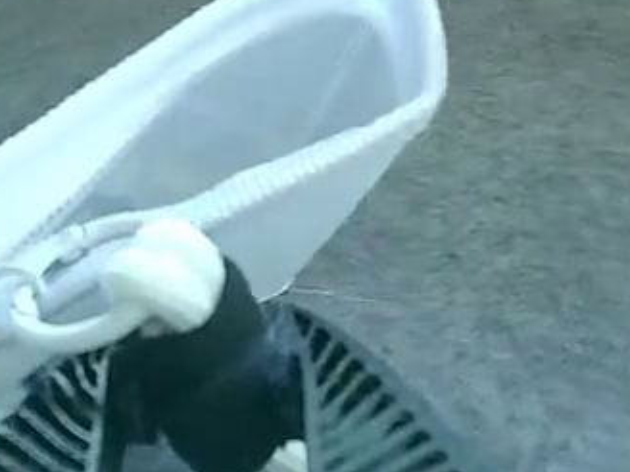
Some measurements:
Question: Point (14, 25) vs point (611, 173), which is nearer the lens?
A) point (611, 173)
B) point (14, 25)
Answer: A

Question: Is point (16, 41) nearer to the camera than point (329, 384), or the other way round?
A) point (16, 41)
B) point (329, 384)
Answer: B

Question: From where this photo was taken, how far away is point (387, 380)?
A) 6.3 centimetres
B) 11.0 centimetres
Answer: B

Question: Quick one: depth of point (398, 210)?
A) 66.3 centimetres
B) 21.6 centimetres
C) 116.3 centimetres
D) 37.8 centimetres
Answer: D

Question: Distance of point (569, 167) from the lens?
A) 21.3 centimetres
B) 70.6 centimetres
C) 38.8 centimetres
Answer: C

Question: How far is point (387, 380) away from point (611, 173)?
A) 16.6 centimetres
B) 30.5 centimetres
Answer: B

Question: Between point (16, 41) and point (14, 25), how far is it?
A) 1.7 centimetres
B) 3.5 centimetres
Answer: A

